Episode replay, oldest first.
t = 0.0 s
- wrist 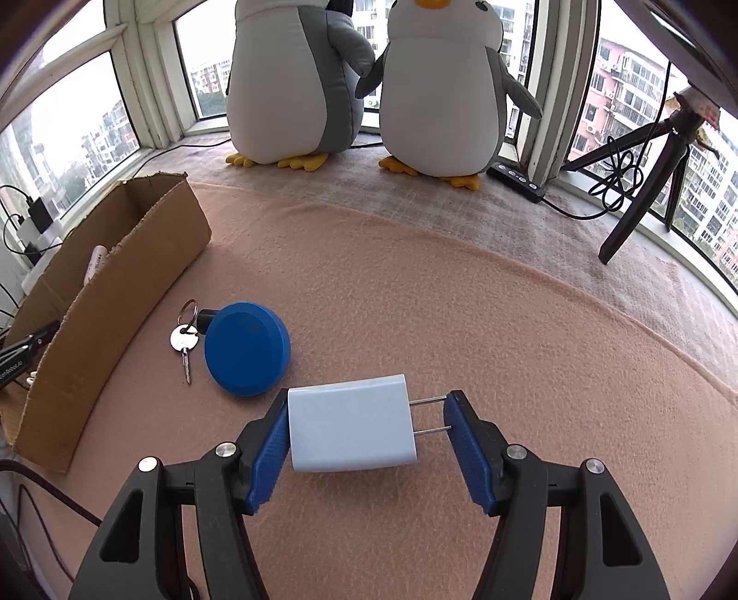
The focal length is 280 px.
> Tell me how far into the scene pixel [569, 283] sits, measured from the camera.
18.4 cm.
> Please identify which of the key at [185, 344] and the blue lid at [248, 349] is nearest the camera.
The blue lid.
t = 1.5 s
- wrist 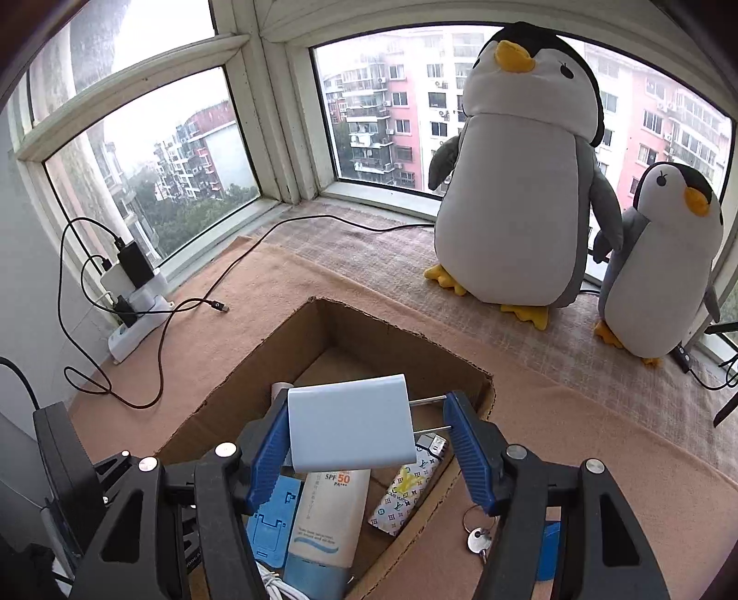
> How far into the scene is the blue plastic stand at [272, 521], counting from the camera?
16.5 cm.
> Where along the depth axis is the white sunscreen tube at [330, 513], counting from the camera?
15.1 cm.
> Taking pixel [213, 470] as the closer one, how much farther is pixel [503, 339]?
20.3 cm.
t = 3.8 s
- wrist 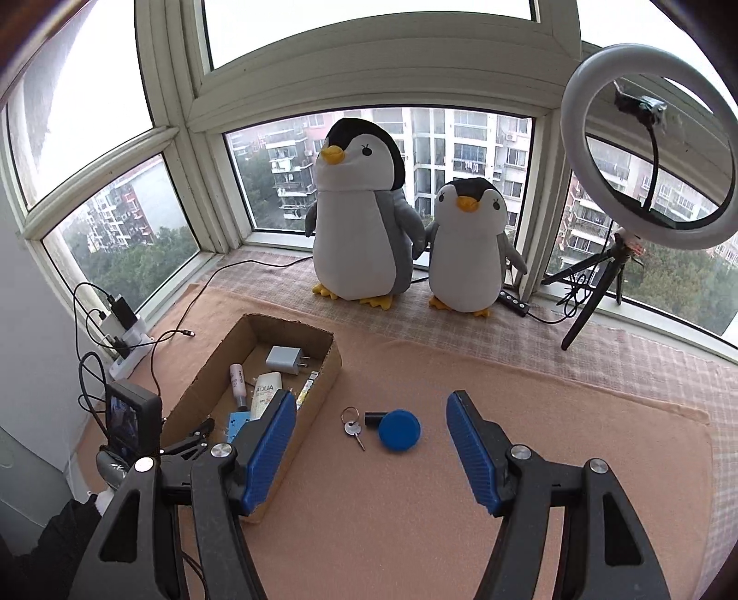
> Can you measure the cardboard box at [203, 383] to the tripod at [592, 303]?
58.7 cm.
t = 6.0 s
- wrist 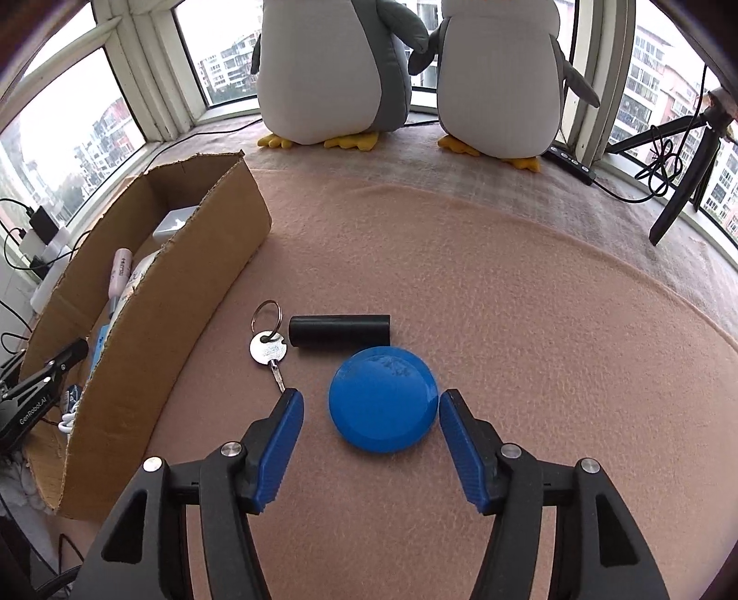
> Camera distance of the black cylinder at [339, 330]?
14.1 cm.
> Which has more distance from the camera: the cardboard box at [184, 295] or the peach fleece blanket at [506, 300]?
The peach fleece blanket.
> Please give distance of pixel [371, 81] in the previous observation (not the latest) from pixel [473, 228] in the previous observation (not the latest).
25.9 cm.
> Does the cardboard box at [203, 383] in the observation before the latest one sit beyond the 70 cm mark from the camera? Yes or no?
No.
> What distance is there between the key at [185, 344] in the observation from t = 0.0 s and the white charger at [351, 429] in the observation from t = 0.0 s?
13.2 cm.
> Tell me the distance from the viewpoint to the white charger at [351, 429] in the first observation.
9.8 cm.
